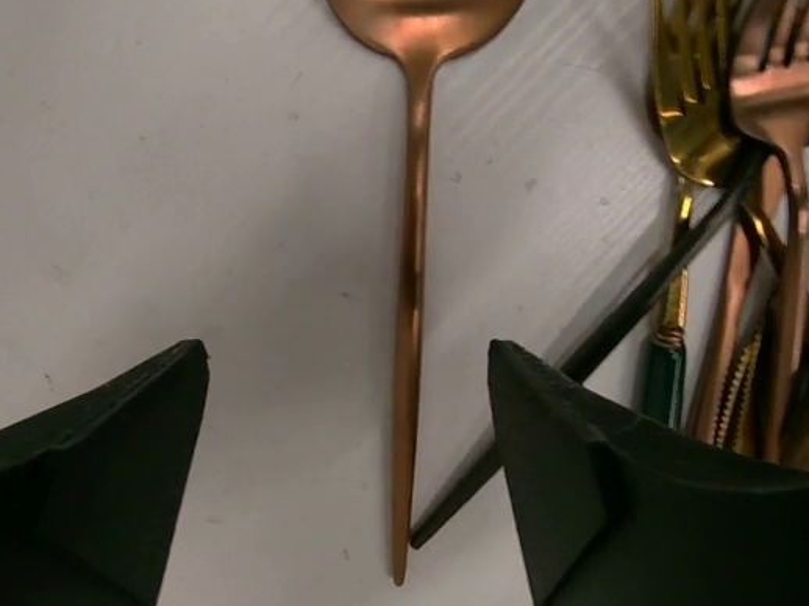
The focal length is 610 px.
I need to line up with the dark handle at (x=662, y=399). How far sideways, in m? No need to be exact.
Looks like 0.09m right.
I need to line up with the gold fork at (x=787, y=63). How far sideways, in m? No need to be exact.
Looks like 0.10m right.
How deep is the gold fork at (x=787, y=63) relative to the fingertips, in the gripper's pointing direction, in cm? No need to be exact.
Approx. 5cm.
